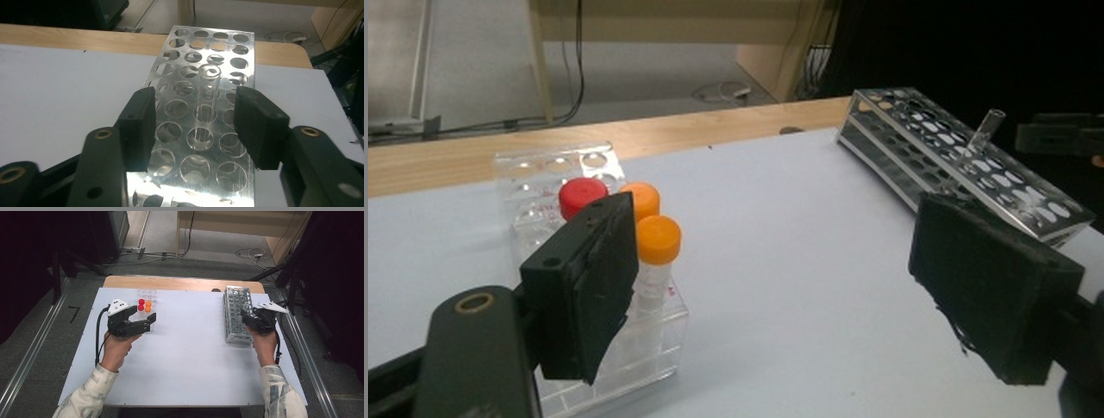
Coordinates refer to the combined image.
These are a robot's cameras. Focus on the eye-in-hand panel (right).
depth of the metal rack near x=924, y=138 = 39.4 centimeters.
depth of the point at x=736, y=59 = 235.9 centimeters.
depth of the point at x=528, y=154 = 25.9 centimeters.
depth of the point at x=803, y=192 = 40.4 centimeters.
